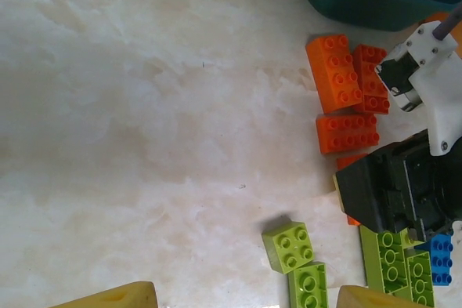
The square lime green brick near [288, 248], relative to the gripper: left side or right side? For the square lime green brick near [288, 248], it's right.
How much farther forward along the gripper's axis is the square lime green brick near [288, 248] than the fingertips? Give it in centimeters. Something like 12 cm.
